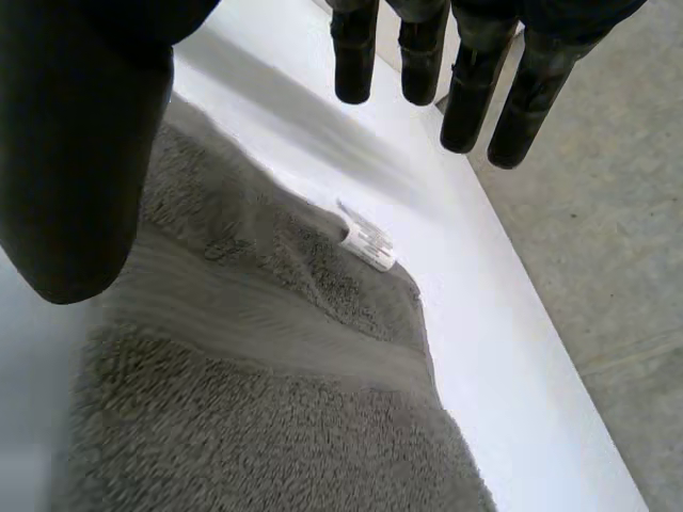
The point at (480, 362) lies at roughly 37 centimetres from the camera.
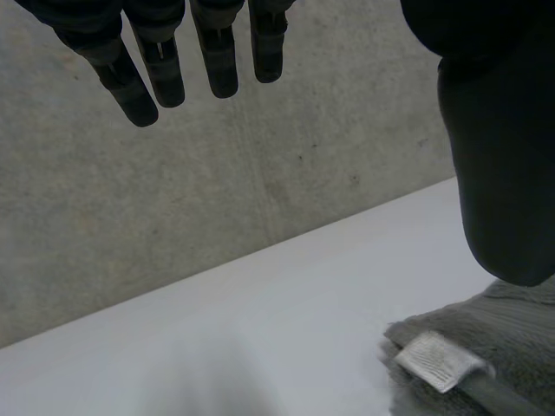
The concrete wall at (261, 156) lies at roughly 66 centimetres from the camera.
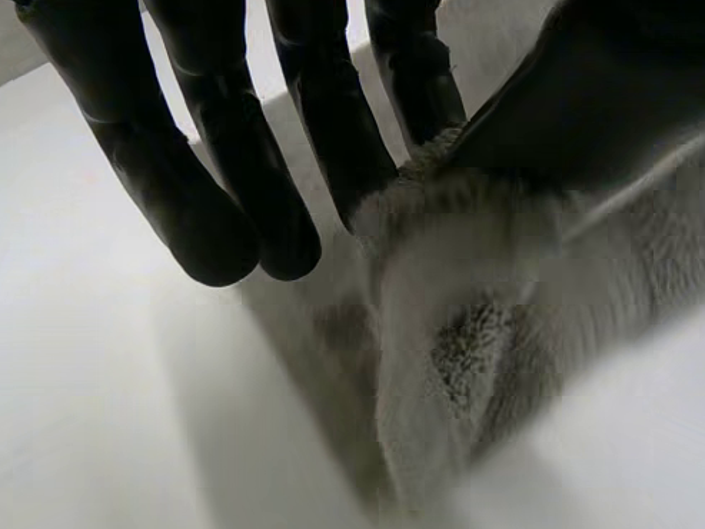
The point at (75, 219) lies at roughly 35 centimetres from the camera.
